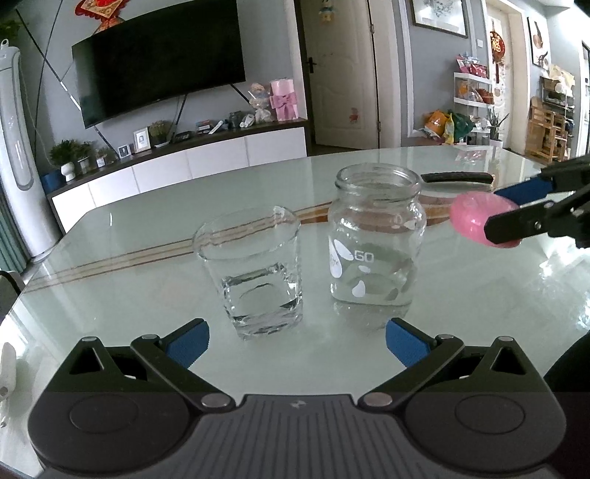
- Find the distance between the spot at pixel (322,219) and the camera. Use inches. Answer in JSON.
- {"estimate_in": 17.0}
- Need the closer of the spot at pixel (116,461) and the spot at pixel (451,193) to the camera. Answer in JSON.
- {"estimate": "spot at pixel (116,461)"}
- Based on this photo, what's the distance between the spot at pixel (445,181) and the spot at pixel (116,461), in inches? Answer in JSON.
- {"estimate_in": 24.8}
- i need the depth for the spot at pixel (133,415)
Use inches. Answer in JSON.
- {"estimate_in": 2.1}
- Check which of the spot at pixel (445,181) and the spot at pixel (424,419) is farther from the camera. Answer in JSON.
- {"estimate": "spot at pixel (445,181)"}
